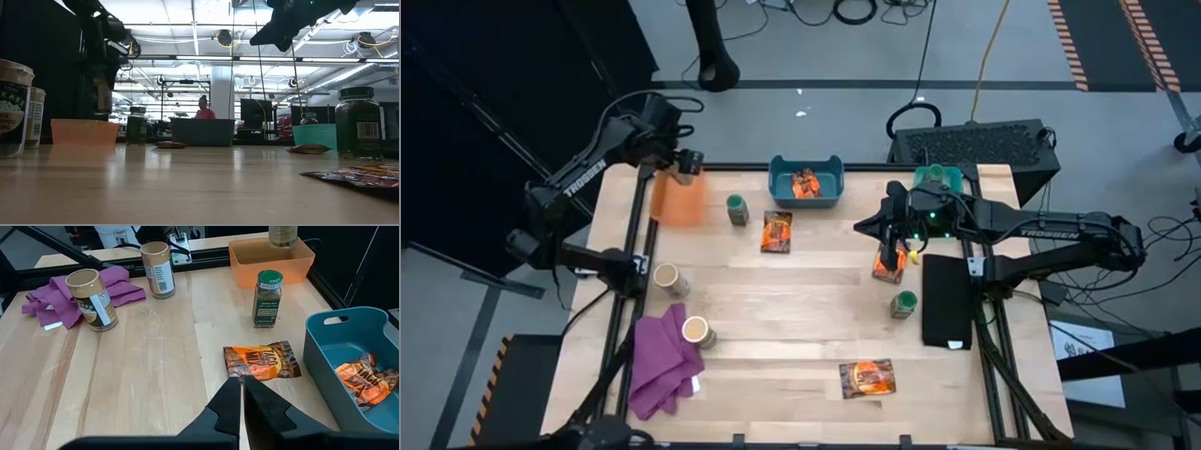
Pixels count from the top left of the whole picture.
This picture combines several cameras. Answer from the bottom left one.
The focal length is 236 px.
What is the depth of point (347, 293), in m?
1.57
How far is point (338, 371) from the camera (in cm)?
38.0
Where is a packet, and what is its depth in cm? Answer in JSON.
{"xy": [365, 379], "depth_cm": 36.5}
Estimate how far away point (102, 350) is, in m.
0.44
